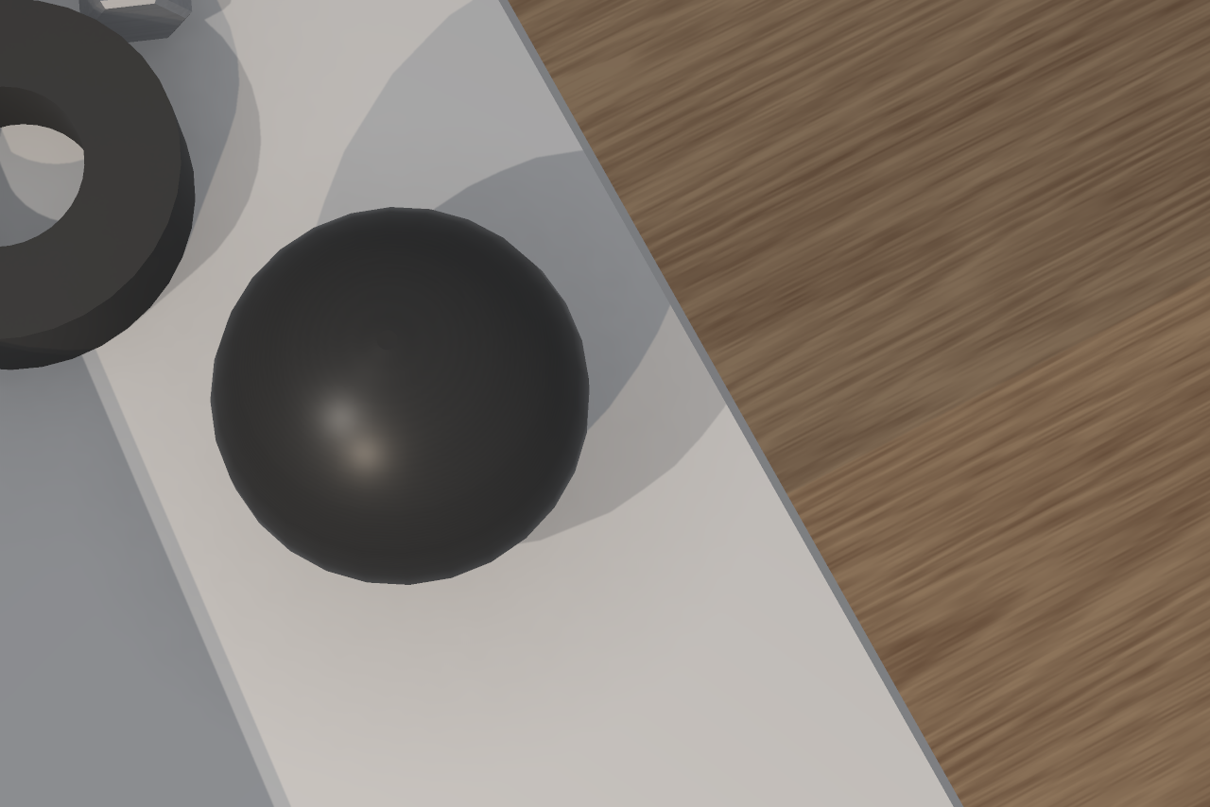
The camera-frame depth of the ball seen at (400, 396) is 0.46 m.
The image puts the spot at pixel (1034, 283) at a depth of 1.50 m.
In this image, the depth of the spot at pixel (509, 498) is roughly 0.47 m.
